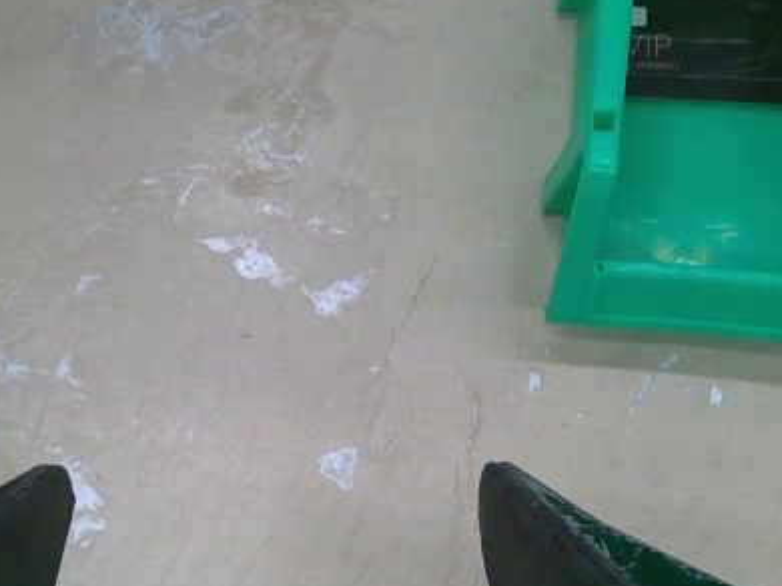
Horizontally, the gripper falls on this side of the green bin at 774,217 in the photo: left
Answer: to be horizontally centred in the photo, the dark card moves left.
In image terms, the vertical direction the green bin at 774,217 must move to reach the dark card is up.
